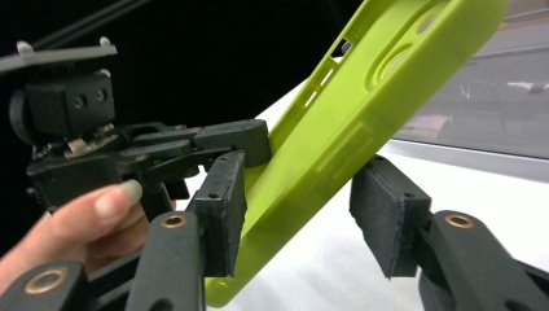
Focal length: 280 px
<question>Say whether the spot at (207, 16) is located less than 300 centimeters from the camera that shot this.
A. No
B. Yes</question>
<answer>B. Yes</answer>
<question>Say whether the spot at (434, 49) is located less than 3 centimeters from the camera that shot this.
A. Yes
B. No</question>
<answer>B. No</answer>
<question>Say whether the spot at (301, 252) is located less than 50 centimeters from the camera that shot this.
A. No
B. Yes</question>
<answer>B. Yes</answer>
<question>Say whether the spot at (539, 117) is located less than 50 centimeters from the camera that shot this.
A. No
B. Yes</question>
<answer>B. Yes</answer>
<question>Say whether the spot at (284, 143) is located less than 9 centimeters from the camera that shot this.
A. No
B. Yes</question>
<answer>A. No</answer>
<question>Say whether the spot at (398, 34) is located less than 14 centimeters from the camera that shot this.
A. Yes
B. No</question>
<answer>A. Yes</answer>
